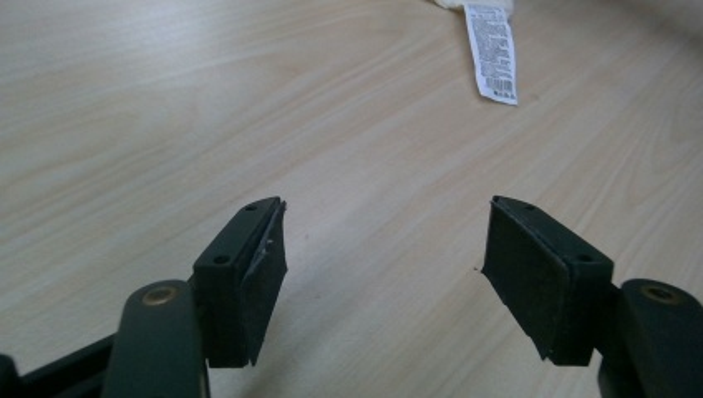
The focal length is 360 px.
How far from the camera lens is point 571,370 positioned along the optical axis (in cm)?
14.2

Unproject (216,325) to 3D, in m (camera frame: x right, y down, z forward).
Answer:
(-0.026, 0.024, 0.068)

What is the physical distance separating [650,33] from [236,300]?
39.5cm

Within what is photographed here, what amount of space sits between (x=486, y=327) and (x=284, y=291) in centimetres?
8.2

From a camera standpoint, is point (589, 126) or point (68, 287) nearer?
point (68, 287)

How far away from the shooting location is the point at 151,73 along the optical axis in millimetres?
174

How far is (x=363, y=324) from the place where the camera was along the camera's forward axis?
13.5 centimetres

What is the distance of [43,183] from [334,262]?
11.6cm

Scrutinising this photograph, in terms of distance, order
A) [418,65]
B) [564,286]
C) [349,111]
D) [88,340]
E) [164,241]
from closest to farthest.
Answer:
[564,286] < [88,340] < [164,241] < [349,111] < [418,65]

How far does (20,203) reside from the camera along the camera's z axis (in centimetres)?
13.2

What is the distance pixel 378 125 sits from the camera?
187 millimetres

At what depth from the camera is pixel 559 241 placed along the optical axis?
0.076 meters

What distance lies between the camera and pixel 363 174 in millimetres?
170

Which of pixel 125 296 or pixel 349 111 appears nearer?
pixel 125 296

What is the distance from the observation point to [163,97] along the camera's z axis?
0.554ft

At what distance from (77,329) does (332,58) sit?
171 mm

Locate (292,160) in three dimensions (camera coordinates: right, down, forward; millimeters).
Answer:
(-27, -18, 166)

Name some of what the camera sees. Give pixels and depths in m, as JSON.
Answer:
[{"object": "label", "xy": [494, 50], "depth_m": 0.230}]
